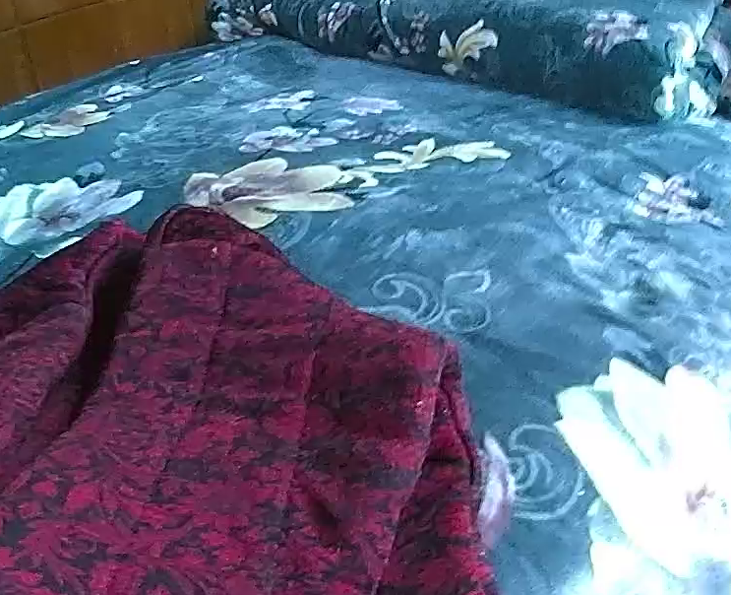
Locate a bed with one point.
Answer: [633, 303]
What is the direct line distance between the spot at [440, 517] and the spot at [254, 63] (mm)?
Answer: approximately 1039 millimetres
